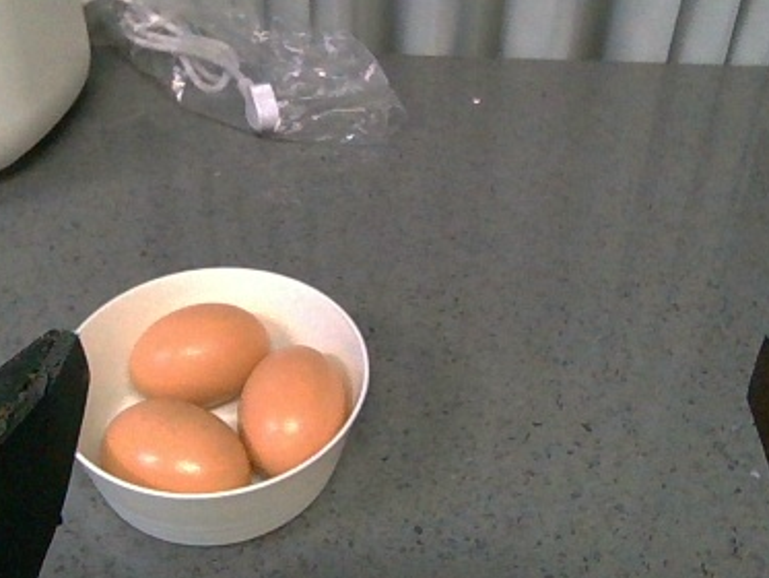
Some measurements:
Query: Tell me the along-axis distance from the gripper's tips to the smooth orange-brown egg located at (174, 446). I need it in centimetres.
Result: 12.2 centimetres
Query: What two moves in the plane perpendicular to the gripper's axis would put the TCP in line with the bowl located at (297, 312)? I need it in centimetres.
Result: left 2.5 centimetres and down 15.9 centimetres
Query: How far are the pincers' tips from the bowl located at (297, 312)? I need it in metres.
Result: 0.256 metres
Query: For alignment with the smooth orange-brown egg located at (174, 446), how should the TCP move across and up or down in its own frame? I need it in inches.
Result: left 2.5 inches and down 6.0 inches
